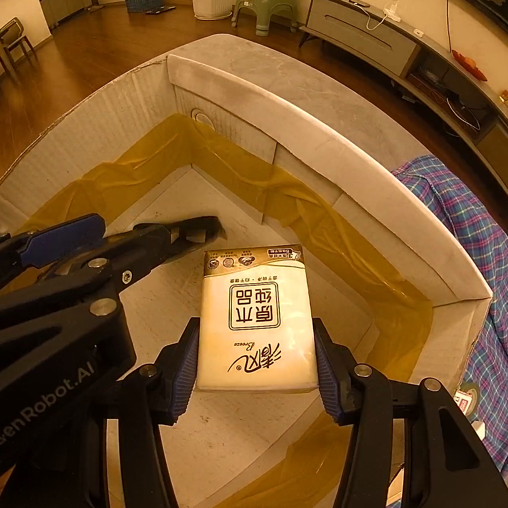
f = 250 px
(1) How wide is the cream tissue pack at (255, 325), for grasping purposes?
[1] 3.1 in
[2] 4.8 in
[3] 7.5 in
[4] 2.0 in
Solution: 4
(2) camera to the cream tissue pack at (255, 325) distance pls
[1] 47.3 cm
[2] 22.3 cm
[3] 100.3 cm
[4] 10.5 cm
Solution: 4
